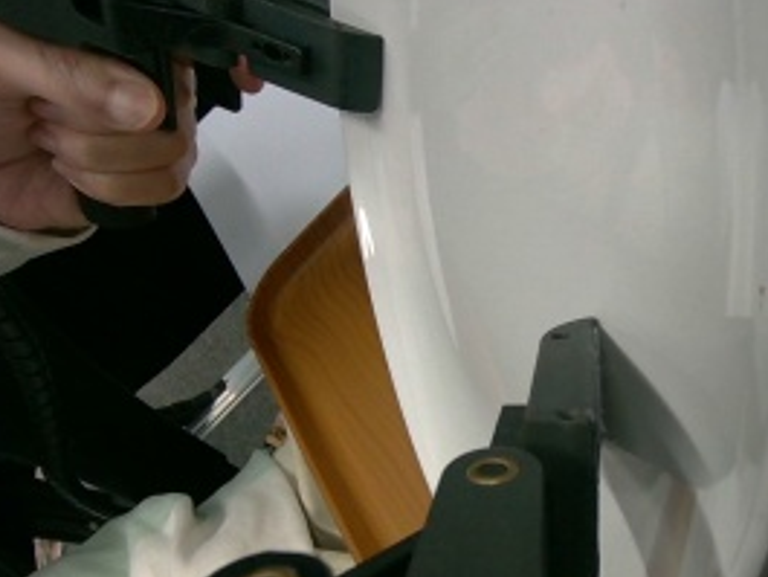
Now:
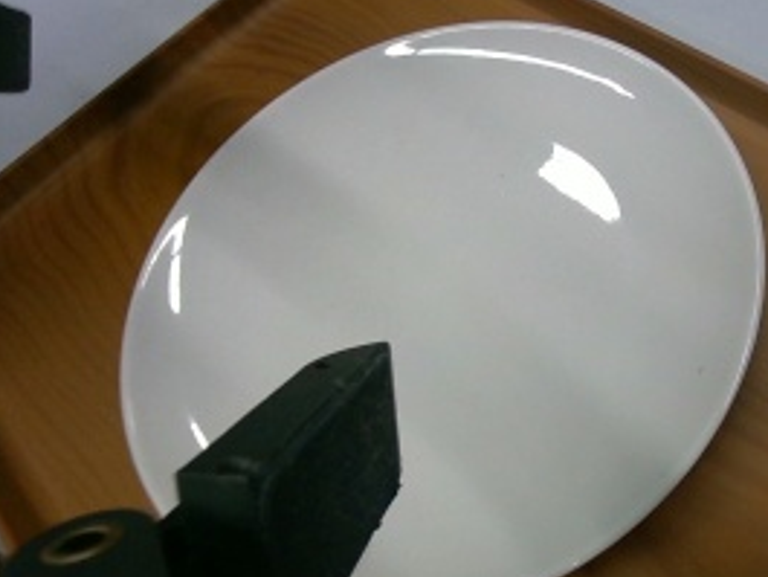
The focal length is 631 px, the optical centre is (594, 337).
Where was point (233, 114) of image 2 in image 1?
hidden
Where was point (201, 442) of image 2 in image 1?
[481, 434]
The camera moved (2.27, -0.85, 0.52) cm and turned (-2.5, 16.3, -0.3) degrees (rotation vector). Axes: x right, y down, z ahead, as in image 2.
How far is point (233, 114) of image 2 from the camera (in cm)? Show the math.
Same point in image 1: hidden, so can't triangulate
Depth ≈ 26.4 cm
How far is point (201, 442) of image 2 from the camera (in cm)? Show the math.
Same point in image 1: (481, 434)
Lens distortion: small
Corrected for the turn = (481, 434) rotated by (2.5, -16.3, 0.3) degrees = (281, 413)
Disparity in x = 281 − 201 = 80 px
Pixels from centre = 281 − 594 = -313 px
Depth = (focal length × move right − pixels from centre × move ahead) / disparity = (631 × 2.27 − (-313) × 0.52) / 80 = (1432.37 − (-162.76)) / 80 = 1595.13 / 80 = 19.9 cm
